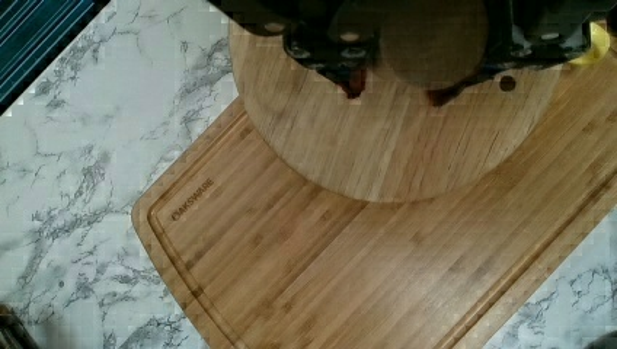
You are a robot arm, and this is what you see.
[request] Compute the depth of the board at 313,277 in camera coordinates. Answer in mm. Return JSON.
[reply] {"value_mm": 376}
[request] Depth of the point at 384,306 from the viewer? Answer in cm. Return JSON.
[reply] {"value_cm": 36.0}
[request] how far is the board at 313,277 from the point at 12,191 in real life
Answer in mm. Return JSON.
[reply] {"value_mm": 346}
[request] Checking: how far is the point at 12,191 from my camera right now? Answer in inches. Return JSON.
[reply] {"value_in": 18.9}
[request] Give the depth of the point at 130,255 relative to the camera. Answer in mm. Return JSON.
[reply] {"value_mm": 432}
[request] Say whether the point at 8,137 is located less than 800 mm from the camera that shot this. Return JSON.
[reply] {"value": true}
